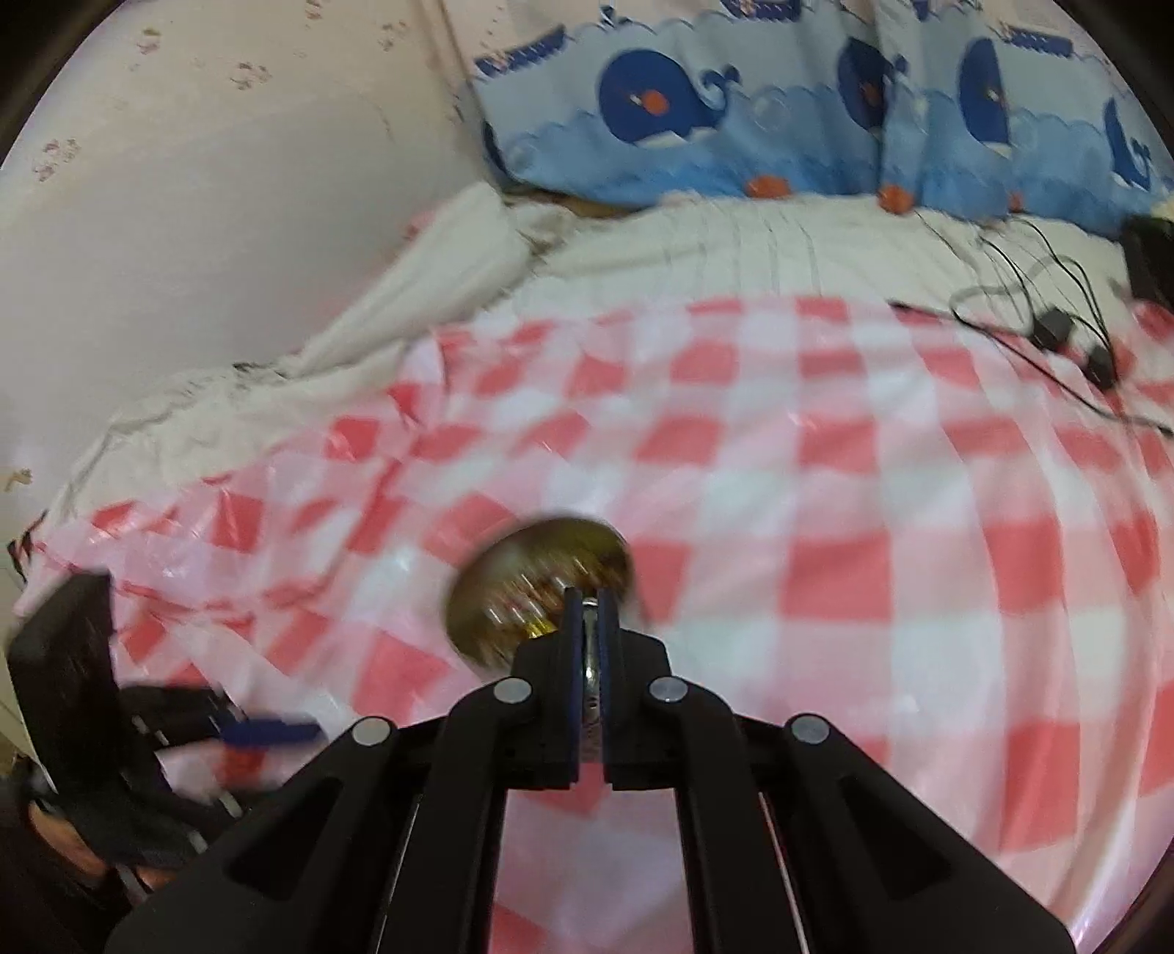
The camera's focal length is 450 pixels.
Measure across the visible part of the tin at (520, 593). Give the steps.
Real size ≈ 9.7 cm
Endpoints: (448, 637), (619, 534)
Size in pixels = √((619 - 448)² + (637 - 534)²) = 200 px
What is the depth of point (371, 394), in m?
0.561
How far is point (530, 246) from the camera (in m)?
0.741
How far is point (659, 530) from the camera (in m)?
0.267
